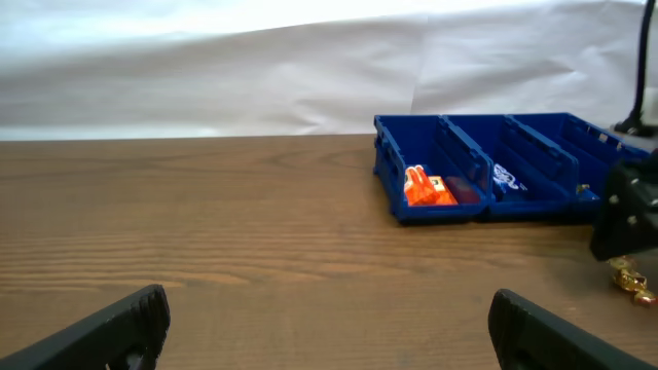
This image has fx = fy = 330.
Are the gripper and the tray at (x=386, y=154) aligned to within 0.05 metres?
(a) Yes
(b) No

b

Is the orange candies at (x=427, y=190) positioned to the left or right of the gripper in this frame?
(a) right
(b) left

a

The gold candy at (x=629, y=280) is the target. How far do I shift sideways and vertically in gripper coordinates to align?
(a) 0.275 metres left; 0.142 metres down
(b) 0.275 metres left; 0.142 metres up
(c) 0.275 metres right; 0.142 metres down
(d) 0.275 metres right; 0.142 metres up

c

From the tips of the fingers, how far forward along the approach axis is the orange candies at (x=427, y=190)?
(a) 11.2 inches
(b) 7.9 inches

a

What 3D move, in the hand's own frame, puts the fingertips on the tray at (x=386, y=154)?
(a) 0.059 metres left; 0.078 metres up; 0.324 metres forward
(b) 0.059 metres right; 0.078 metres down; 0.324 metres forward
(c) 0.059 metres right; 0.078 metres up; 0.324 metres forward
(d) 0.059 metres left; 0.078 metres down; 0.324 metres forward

b

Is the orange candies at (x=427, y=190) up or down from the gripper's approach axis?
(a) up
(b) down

b

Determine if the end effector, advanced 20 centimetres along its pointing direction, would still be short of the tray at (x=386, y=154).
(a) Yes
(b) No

a

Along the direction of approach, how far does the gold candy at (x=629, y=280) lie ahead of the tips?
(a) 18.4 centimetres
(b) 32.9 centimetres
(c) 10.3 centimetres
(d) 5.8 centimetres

a

